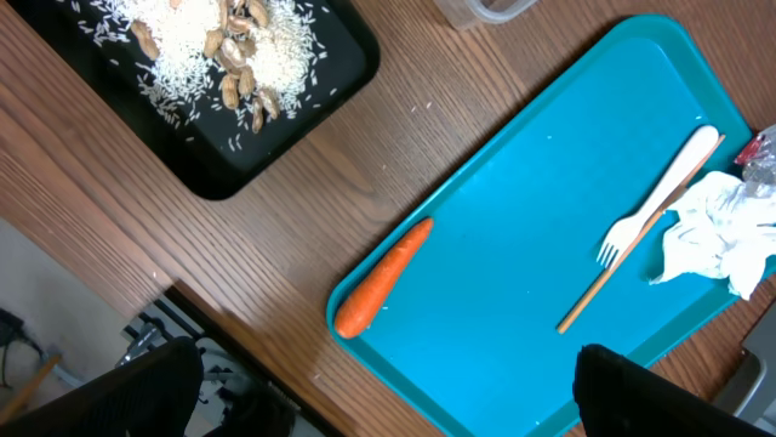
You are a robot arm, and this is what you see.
<question>Measured from the gripper fingertips, where does the carrot sit? Use m and the camera axes x right, y down, z forward, and give x, y, z.</question>
<answer>(-0.029, 0.052, 0.264)</answer>
